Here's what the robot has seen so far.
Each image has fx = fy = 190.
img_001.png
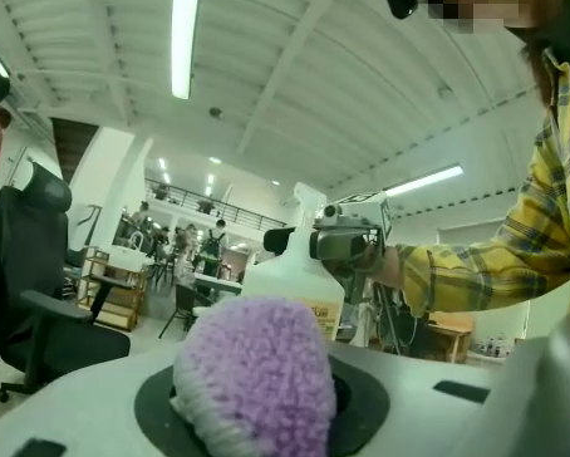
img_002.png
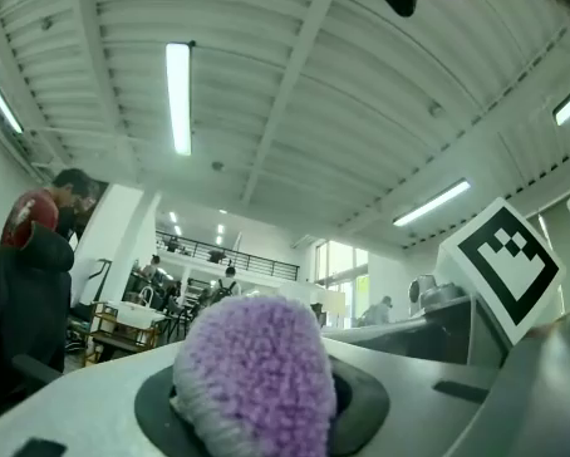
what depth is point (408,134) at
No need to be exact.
191 cm.

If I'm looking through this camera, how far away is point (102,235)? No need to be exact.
238 cm.

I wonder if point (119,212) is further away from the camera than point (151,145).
Yes.

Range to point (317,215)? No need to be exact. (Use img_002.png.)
360 cm.

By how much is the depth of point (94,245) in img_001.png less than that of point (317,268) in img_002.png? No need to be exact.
427 cm.

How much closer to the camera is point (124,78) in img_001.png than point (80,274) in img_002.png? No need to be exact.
46 cm.

